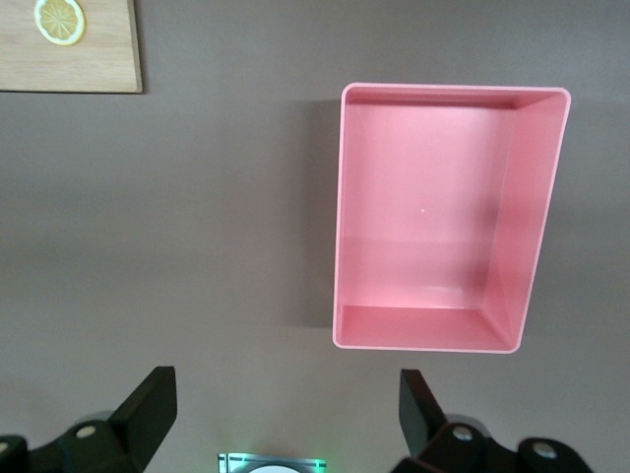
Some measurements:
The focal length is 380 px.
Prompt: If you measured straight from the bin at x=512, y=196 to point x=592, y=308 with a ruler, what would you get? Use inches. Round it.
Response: 9 in

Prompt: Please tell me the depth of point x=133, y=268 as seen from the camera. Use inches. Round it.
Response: 23 in

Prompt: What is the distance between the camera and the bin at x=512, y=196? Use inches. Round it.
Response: 20 in

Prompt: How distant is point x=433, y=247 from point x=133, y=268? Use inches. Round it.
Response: 18 in

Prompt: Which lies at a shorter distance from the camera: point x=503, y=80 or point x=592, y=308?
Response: Point x=503, y=80

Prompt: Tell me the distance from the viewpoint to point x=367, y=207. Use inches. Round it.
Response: 21 in

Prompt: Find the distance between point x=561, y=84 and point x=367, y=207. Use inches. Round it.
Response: 11 in

